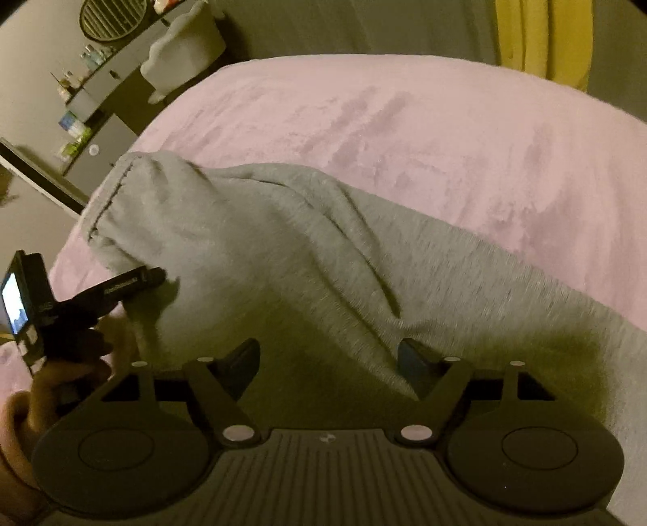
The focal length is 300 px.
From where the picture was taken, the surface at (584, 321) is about 134 millimetres away.
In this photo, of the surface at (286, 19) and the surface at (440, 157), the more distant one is the surface at (286, 19).
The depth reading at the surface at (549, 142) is 196 millimetres.
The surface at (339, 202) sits 234 millimetres from the camera.
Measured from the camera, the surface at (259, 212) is 260 millimetres away.
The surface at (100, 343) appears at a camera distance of 250 millimetres.
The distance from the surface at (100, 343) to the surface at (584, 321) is 424 millimetres.
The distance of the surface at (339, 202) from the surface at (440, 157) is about 97 millimetres.
